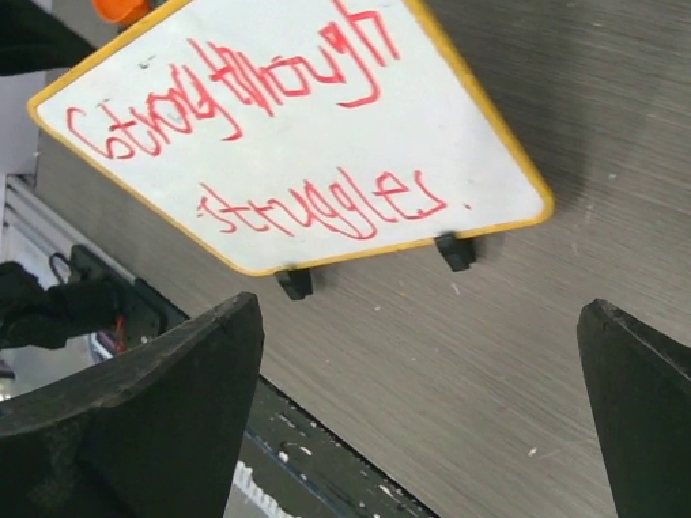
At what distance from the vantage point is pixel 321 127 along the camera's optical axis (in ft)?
1.107

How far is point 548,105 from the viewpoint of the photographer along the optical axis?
13.96 inches

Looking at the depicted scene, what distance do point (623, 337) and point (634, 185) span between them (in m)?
0.252

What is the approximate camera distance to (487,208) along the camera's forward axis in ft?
1.139

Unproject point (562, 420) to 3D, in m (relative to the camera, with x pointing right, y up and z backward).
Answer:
(0.144, -0.108, -0.377)

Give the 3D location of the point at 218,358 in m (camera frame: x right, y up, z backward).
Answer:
(-0.025, -0.020, -0.124)

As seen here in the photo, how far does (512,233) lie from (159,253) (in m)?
0.426

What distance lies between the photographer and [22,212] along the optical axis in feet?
2.916

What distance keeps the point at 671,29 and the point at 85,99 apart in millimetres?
354

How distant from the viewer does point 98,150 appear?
43.4 cm

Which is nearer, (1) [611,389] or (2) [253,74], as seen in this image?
(1) [611,389]

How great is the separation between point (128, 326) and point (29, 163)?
363 millimetres

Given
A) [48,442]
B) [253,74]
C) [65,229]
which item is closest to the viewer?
[48,442]

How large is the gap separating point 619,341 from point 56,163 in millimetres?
834

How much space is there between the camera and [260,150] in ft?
1.229

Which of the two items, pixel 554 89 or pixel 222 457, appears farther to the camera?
pixel 554 89

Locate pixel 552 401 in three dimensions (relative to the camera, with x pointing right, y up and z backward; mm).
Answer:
(139, -96, -380)

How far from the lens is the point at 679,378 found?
0.280ft

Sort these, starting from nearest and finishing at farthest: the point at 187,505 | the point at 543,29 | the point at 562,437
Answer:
the point at 187,505
the point at 543,29
the point at 562,437

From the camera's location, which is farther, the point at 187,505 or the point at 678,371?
the point at 187,505

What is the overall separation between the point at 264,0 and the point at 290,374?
35.8 centimetres

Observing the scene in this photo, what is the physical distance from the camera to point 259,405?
0.590 meters

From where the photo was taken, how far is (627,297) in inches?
13.27
